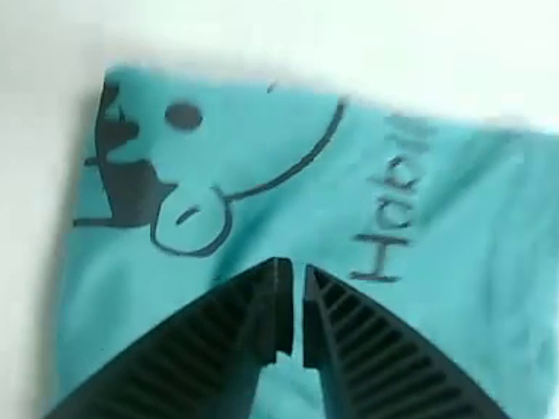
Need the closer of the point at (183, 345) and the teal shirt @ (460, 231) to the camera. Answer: The point at (183, 345), it seems.
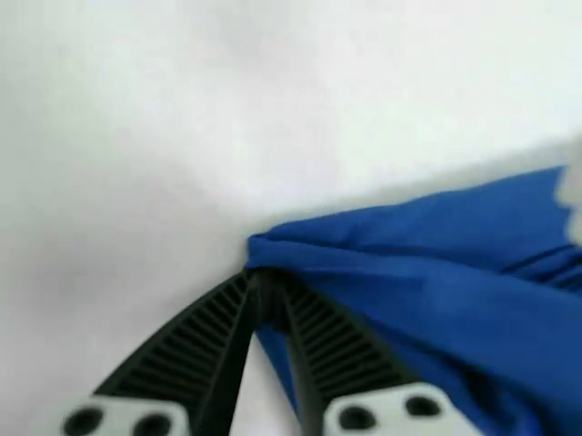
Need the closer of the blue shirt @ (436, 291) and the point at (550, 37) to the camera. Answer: The point at (550, 37), it seems.
